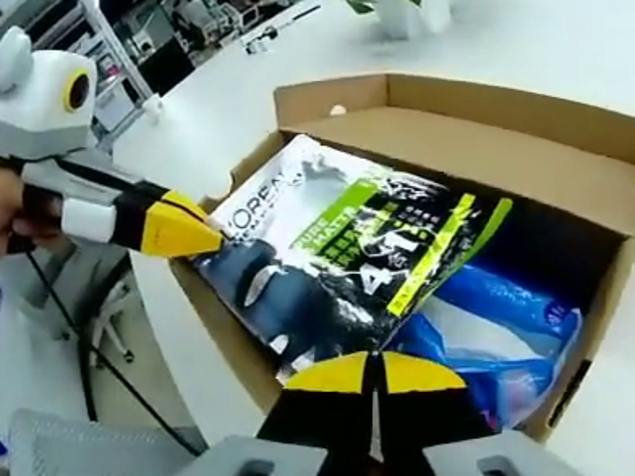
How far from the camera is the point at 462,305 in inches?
6.60

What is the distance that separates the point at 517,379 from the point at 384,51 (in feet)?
1.930

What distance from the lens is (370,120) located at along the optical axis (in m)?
0.311

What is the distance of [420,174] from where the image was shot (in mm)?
189

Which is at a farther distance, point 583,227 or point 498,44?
point 498,44

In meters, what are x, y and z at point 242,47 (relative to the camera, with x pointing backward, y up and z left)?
(-1.204, 0.750, 0.332)

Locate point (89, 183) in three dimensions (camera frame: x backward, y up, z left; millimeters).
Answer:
(-165, 27, 134)

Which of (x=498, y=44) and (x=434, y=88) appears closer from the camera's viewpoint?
(x=434, y=88)

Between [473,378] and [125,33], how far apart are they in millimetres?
6950

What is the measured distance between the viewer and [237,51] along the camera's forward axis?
1.194 meters

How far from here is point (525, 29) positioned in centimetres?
39.8

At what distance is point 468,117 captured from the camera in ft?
0.977

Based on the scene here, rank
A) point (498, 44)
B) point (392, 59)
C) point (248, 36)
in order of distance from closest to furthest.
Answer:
point (498, 44)
point (392, 59)
point (248, 36)

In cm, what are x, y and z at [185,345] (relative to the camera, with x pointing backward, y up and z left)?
(-32.6, -11.3, 14.0)

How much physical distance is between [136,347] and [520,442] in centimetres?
194.7

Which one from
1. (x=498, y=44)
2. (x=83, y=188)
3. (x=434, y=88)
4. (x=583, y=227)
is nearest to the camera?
(x=583, y=227)

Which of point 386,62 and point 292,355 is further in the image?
point 386,62

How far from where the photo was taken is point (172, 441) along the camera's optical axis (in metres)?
0.241

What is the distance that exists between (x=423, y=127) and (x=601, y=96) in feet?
0.730

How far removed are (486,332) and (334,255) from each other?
0.087m

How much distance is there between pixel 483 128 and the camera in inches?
10.78

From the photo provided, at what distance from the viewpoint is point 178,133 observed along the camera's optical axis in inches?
31.28

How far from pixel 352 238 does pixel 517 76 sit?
34.4cm
